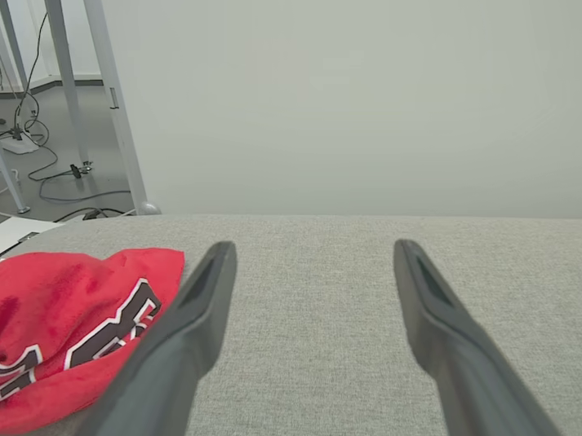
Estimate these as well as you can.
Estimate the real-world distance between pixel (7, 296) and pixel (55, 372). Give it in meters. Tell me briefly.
The Euclidean distance from pixel (7, 296) to pixel (55, 372) measures 0.053 meters.
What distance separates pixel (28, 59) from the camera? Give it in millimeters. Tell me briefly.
The depth of pixel (28, 59) is 2423 millimeters.
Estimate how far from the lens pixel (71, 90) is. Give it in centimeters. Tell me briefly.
The camera is separated from pixel (71, 90) by 142.5 centimeters.
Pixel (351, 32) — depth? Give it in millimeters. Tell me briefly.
The estimated depth of pixel (351, 32) from the camera is 561 millimeters.
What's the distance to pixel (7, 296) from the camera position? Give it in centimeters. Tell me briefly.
The range from the camera to pixel (7, 296) is 20.4 centimeters.
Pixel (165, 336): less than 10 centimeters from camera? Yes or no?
yes
